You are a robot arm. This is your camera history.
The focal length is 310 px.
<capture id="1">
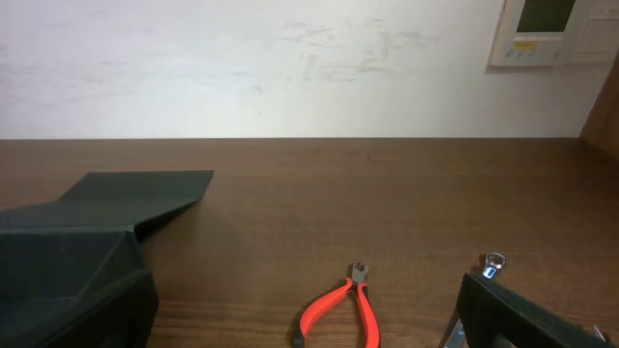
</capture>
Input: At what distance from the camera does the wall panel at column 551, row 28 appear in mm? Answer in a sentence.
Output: Looking through the camera, the wall panel at column 551, row 28 is about 498 millimetres away.
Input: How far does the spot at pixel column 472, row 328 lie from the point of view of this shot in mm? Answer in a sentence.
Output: The spot at pixel column 472, row 328 has a depth from the camera of 87 millimetres.
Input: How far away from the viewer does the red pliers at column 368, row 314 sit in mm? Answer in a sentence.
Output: The camera is separated from the red pliers at column 368, row 314 by 269 millimetres.
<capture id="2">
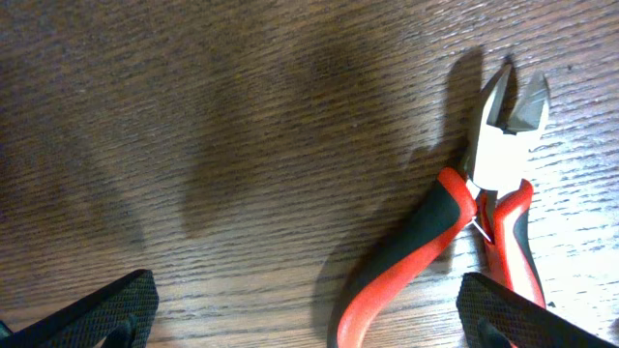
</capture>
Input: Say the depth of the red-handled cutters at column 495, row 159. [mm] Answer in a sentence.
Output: The distance between the camera and the red-handled cutters at column 495, row 159 comes out to 79 millimetres.
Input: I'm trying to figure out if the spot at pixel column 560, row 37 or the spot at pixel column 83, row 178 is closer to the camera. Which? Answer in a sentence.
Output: Of the spot at pixel column 560, row 37 and the spot at pixel column 83, row 178, the camera is closer to the spot at pixel column 560, row 37.
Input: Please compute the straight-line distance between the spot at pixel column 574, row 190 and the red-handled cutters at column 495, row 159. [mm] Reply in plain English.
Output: Straight-line distance, the spot at pixel column 574, row 190 to the red-handled cutters at column 495, row 159: 34 millimetres.
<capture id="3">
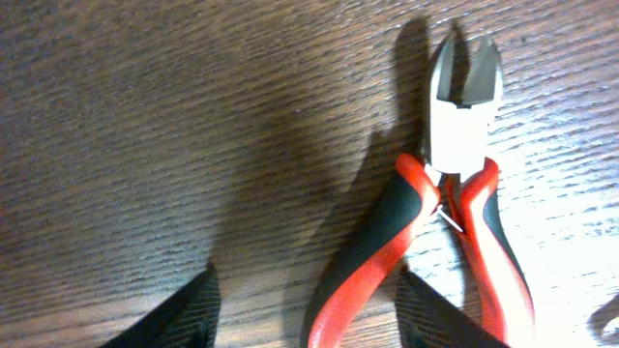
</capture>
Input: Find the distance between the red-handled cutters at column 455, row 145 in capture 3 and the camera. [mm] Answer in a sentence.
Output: The red-handled cutters at column 455, row 145 in capture 3 has a depth from the camera of 72 millimetres.
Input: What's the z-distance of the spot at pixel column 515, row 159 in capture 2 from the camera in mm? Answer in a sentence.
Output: From the look of it, the spot at pixel column 515, row 159 in capture 2 is 78 millimetres from the camera.
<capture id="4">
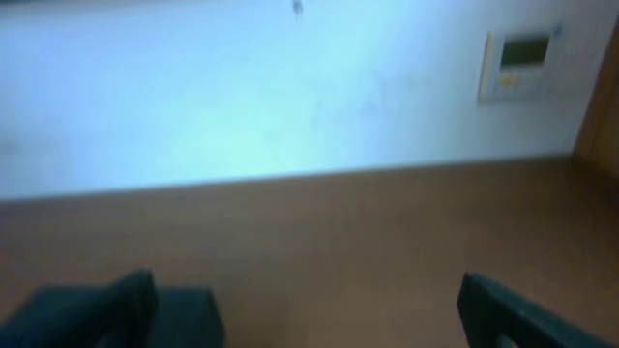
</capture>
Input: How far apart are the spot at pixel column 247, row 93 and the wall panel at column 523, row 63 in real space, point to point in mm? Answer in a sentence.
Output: A straight line from the spot at pixel column 247, row 93 to the wall panel at column 523, row 63 would be 529 millimetres long.
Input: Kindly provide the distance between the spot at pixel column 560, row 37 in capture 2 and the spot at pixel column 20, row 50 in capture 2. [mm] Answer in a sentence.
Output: The distance from the spot at pixel column 560, row 37 in capture 2 to the spot at pixel column 20, row 50 in capture 2 is 143 millimetres.
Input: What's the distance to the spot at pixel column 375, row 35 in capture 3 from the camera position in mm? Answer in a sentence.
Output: From where the picture was taken, the spot at pixel column 375, row 35 in capture 3 is about 73 millimetres away.
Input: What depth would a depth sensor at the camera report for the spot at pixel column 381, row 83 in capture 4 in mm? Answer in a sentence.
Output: The spot at pixel column 381, row 83 in capture 4 appears at a camera distance of 614 millimetres.
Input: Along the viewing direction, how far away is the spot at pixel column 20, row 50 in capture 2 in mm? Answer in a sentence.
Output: The depth at the spot at pixel column 20, row 50 in capture 2 is 87 millimetres.
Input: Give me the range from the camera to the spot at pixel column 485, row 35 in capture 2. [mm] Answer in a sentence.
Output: The depth of the spot at pixel column 485, row 35 in capture 2 is 77 millimetres.
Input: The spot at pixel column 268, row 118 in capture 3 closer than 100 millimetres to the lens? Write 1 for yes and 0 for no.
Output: 1
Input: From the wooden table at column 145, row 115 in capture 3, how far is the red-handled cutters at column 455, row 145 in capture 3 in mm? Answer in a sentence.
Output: The vector from the wooden table at column 145, row 115 in capture 3 to the red-handled cutters at column 455, row 145 in capture 3 has a length of 77 millimetres.
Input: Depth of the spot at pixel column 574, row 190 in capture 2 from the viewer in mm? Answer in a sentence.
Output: The depth of the spot at pixel column 574, row 190 in capture 2 is 91 millimetres.
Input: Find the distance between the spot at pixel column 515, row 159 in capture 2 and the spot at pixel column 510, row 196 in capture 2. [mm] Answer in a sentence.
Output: distance from the spot at pixel column 515, row 159 in capture 2 to the spot at pixel column 510, row 196 in capture 2 is roughly 10 millimetres
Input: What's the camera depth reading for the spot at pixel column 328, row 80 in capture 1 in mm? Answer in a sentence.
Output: The range from the camera to the spot at pixel column 328, row 80 in capture 1 is 577 millimetres.
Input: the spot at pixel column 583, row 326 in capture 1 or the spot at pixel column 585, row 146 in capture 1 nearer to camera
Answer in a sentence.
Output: Weighing the spot at pixel column 583, row 326 in capture 1 against the spot at pixel column 585, row 146 in capture 1 for camera distance, the nearer is the spot at pixel column 583, row 326 in capture 1.
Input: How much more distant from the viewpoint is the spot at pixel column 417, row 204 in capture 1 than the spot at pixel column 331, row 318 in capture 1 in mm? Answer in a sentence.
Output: The depth of the spot at pixel column 417, row 204 in capture 1 exceeds that of the spot at pixel column 331, row 318 in capture 1 by 152 millimetres.
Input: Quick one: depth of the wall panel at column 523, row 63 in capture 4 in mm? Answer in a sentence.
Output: The wall panel at column 523, row 63 in capture 4 is at a depth of 583 millimetres.
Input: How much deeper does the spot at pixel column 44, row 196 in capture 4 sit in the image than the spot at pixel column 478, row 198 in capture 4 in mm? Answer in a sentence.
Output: Relative to the camera, the spot at pixel column 44, row 196 in capture 4 is deeper than the spot at pixel column 478, row 198 in capture 4 by 165 millimetres.
